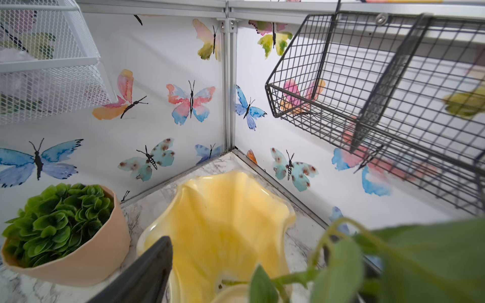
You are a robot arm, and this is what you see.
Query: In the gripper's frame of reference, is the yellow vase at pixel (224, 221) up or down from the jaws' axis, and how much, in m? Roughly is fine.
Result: down by 0.09 meters
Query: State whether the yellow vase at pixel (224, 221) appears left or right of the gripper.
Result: left
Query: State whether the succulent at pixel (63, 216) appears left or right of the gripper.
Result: left
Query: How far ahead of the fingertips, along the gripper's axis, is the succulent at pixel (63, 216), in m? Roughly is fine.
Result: roughly 0.12 meters
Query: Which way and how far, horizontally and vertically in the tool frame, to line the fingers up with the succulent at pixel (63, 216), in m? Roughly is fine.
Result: left by 0.28 meters, down by 0.11 meters
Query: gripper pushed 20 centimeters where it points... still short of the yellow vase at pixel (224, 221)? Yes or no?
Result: no
